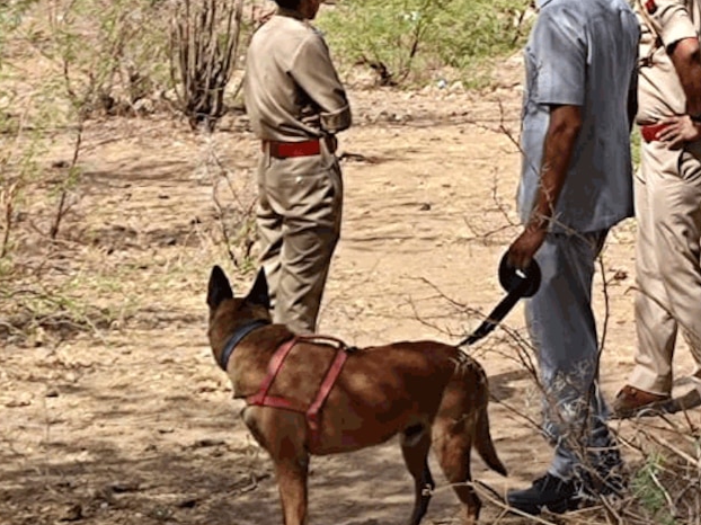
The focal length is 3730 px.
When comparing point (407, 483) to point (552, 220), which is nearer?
point (552, 220)

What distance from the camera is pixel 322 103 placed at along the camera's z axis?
1284cm

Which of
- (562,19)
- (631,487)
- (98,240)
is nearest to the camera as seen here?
(631,487)

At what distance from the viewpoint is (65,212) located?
776 inches

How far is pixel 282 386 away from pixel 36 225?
9.72 m

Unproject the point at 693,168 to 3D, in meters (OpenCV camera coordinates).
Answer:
(1.20, -0.33, 13.05)

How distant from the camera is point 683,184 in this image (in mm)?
13055

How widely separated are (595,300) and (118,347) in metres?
2.69

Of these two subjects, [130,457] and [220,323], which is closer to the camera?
[220,323]

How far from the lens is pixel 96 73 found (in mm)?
21865

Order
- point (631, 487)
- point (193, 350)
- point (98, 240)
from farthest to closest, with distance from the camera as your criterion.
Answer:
point (98, 240), point (193, 350), point (631, 487)

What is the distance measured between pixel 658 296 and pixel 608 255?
5463mm

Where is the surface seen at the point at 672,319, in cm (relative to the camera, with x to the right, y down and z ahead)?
(112, 20, 1291)

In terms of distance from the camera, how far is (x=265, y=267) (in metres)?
13.1

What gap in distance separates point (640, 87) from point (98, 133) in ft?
40.3

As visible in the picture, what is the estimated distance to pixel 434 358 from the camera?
10198 mm

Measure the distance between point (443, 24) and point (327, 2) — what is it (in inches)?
224

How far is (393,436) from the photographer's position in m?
10.2

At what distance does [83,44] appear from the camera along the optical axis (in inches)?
838

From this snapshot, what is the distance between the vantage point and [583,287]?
1096 cm

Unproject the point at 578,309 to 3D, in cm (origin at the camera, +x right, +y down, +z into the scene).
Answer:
(67, 14, 1094)

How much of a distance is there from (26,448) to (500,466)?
2.88 m

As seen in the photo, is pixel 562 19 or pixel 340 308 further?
pixel 340 308
